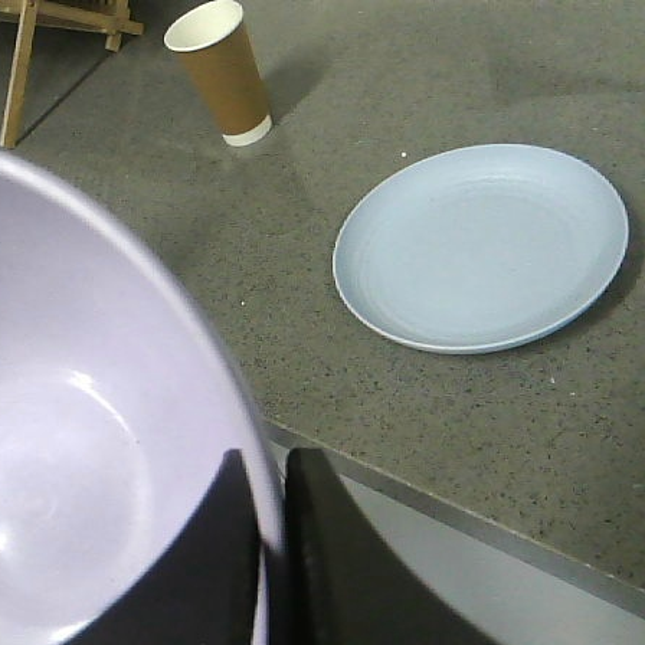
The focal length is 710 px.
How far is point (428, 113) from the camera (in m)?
0.74
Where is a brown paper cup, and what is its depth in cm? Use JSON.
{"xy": [218, 78], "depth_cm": 74.5}
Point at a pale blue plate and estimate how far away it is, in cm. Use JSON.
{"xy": [481, 248], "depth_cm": 58.6}
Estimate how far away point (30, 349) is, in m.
0.16
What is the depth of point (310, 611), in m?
0.08
